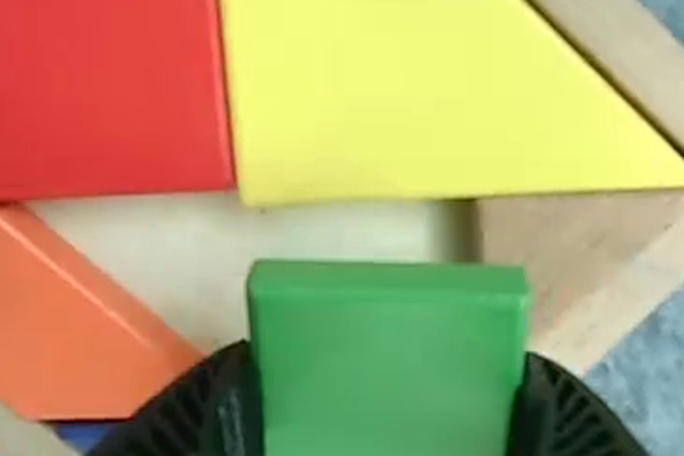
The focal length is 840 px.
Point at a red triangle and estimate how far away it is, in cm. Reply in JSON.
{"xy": [55, 68], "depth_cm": 11.8}
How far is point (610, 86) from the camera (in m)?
0.121
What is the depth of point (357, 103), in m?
0.120
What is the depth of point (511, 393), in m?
0.110
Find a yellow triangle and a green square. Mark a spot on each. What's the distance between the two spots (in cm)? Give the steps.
Yellow triangle: pixel (395, 71), depth: about 11.9 cm
Green square: pixel (387, 361), depth: about 10.9 cm
Offset in the image plane: about 3.9 cm
Depth offset = 11.9 - 10.9 = 1.0 cm
Total distance = sqrt(offset in the image plane^2 + depth offset^2) = sqrt(3.9^2 + 1.0^2) = 4.0 cm
